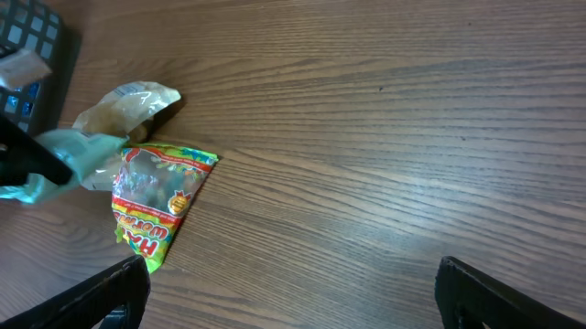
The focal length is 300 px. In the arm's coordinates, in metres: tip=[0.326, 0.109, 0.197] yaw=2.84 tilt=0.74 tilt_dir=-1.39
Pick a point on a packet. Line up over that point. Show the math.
Packet: pixel (166, 170)
Spot straight below the gripper: (374, 241)
Gap right in the image ≈ -0.240 m
Gap up in the image ≈ 0.080 m
Image right, in the arm's axes = (cos(yaw), sin(yaw)) = (cos(2.84), sin(2.84)) = (-0.955, 0.297)
Image up, in the arm's axes = (-sin(yaw), cos(yaw)) = (-0.297, -0.955)
Move = gap right * image right + gap up * image up = -0.240 * (-0.955, 0.297) + 0.080 * (-0.297, -0.955) = (0.205, -0.148) m
Goal = tip + move = (0.326, 0.109) + (0.205, -0.148) = (0.531, -0.039) m
Distance to move = sqrt(0.205^2 + (-0.148)^2) = 0.253 m
Lined up before moving (within 0.02 m)? 0.253 >= 0.02, so no
